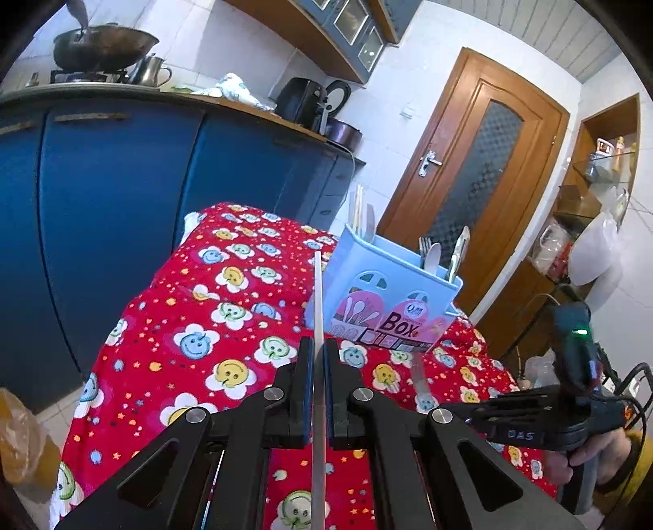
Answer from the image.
* **viewer distance to pixel x=428, y=396:** 24.6 centimetres.
* **distance between pixel x=323, y=294 and pixel x=145, y=394:** 19.9 centimetres.
* **estimated depth of pixel x=145, y=394:** 13.1 centimetres.
* **Distance (pixel x=169, y=133, pixel x=369, y=193):** 134.7 centimetres.
* **camera depth of pixel x=369, y=193:** 156.1 centimetres.
* **pixel x=323, y=294 z-depth:** 27.3 centimetres.
